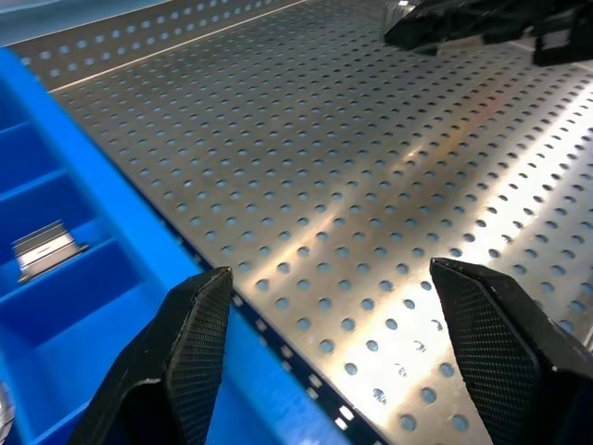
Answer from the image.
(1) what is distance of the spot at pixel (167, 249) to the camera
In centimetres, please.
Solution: About 12.2 centimetres.
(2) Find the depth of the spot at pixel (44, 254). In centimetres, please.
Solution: About 17.6 centimetres.
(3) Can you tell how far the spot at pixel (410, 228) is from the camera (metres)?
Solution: About 0.232 metres.
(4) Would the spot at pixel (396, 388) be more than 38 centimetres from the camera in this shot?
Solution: No.
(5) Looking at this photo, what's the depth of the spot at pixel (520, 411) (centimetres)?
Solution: About 6.4 centimetres.
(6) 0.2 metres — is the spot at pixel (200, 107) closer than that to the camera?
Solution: No.
